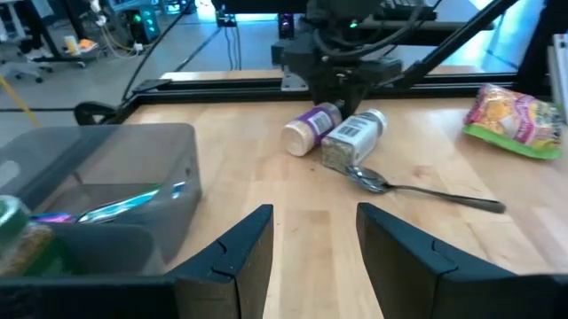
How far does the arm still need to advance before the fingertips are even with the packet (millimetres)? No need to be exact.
Approximately 278mm

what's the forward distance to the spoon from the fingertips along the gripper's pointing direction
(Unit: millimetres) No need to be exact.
Approximately 213mm

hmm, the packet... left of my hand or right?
Right

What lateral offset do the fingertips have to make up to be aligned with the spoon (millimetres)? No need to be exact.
Right 84mm

